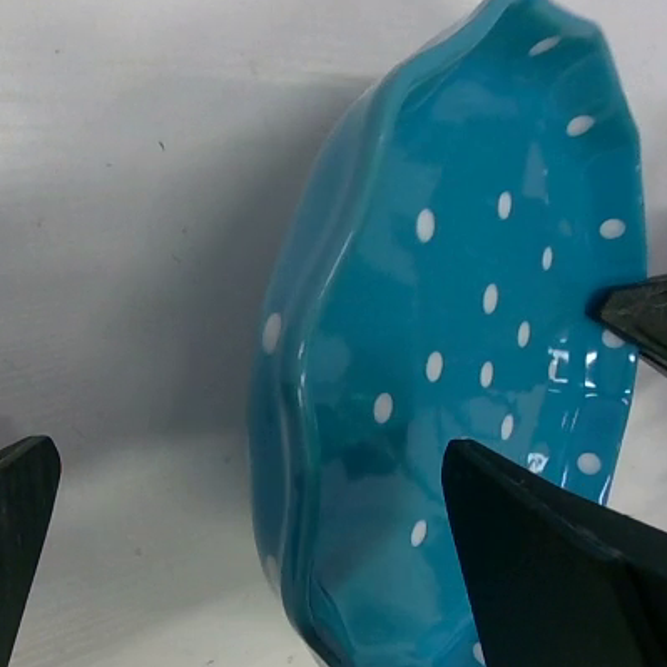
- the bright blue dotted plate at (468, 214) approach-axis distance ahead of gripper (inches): 3.0
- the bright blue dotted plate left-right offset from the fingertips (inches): 2.4 to the right
